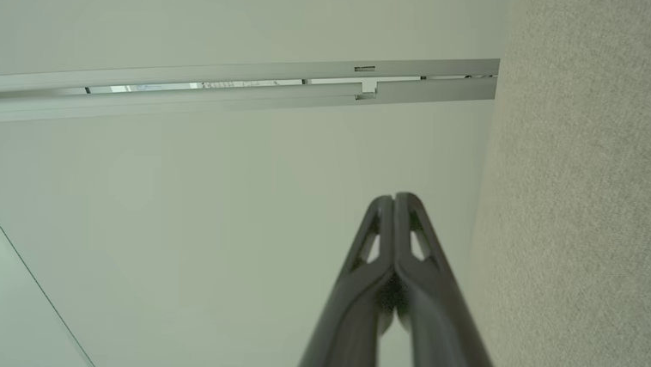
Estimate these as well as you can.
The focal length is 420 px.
<question>The surface at (297,309) is it farther from camera than the surface at (391,106)? Yes or no?</question>
<answer>yes</answer>
<question>The surface at (173,65) is it farther from camera than the surface at (104,173)? Yes or no?</question>
<answer>no</answer>
<question>The surface at (404,60) is it farther from camera than the surface at (454,193)? Yes or no?</question>
<answer>no</answer>
